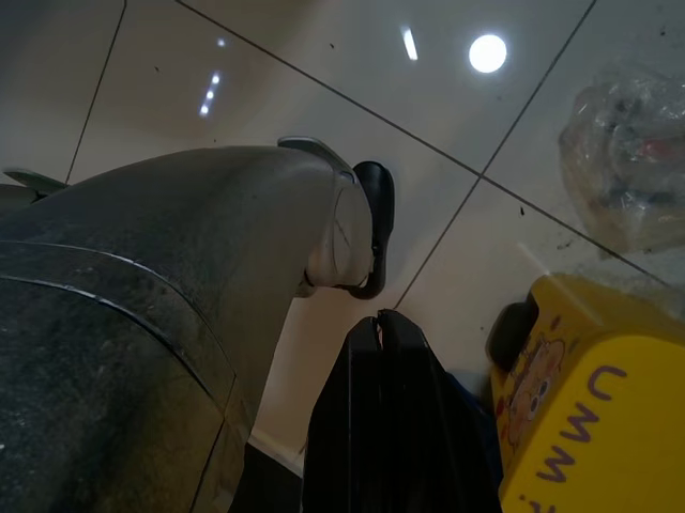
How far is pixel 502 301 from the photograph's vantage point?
24.59 inches

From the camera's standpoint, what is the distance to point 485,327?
2.086 feet

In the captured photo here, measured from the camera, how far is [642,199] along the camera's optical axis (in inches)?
20.92

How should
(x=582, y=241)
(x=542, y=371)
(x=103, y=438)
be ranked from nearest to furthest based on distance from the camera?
(x=103, y=438)
(x=542, y=371)
(x=582, y=241)

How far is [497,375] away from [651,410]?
264mm

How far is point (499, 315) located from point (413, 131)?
29.4 cm

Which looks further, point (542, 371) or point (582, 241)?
point (582, 241)

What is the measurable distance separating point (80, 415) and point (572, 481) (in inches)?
15.50

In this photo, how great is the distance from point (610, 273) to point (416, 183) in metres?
0.29

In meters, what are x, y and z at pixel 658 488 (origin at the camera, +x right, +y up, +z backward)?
(0.256, -0.192, -0.347)

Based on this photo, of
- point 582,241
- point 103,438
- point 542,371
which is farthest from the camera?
point 582,241

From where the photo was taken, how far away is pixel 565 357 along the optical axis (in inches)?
15.04

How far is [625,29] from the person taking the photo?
1.701 feet

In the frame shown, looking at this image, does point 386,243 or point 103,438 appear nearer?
point 103,438

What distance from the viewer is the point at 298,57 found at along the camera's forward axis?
611mm

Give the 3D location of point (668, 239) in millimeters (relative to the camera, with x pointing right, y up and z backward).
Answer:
(416, 15, -545)

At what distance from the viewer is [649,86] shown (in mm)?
511

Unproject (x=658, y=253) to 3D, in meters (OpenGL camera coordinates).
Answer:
(0.413, -0.003, -0.558)

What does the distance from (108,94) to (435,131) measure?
1.744 ft

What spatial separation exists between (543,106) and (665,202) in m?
0.19

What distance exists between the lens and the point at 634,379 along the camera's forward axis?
0.34 meters

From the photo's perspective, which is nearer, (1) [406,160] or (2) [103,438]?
(2) [103,438]

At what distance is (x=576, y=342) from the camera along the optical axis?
1.234ft
